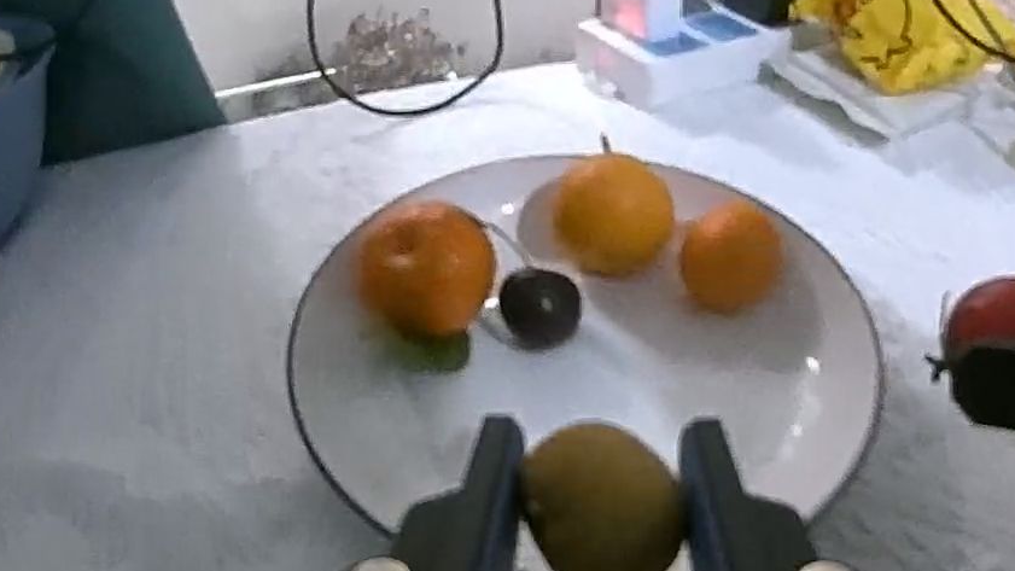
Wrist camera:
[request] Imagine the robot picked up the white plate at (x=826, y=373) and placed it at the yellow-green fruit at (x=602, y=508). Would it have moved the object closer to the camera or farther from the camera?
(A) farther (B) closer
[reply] (B)
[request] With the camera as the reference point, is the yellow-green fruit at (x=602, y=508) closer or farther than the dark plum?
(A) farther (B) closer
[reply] (B)
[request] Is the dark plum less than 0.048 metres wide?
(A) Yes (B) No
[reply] (A)
